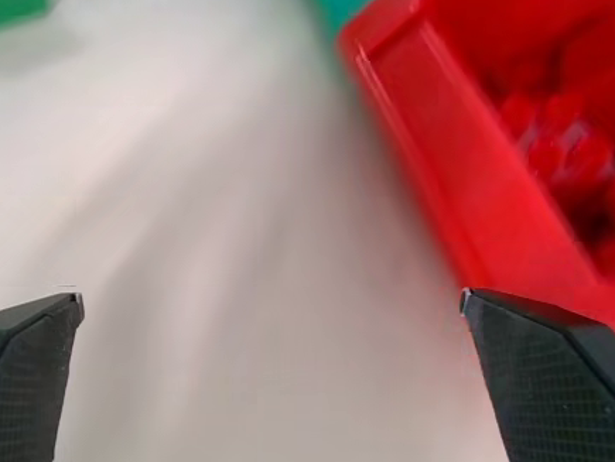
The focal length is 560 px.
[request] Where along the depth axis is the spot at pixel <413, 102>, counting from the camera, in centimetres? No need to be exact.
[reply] 17 cm.
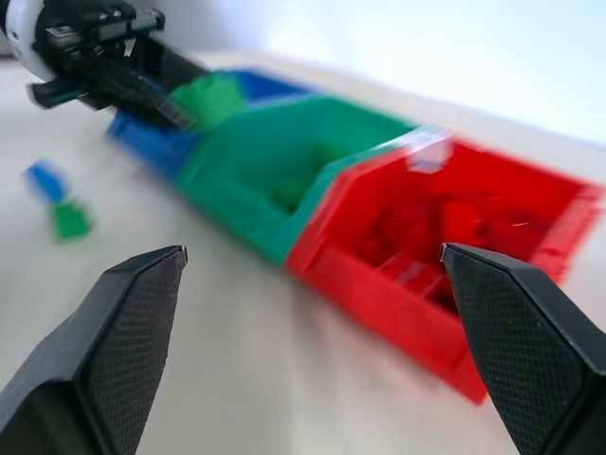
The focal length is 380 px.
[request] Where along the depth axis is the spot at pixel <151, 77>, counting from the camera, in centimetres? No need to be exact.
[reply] 26 cm.
